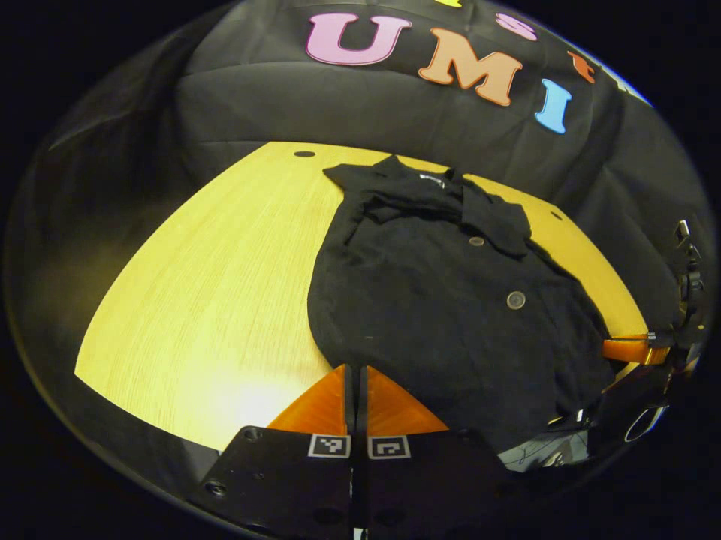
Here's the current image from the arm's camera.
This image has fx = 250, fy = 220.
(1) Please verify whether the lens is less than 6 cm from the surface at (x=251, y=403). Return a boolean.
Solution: False
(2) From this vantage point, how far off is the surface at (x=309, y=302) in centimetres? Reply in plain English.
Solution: Estimated at 19.7 cm.
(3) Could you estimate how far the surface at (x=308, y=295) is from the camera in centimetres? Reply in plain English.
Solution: Roughly 20.5 cm from the viewpoint.
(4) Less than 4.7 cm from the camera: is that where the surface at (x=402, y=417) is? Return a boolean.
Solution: False
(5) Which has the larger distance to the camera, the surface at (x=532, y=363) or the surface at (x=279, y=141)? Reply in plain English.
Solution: The surface at (x=279, y=141) is further away.
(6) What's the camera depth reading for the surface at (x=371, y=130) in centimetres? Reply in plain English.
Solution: About 59.6 cm.
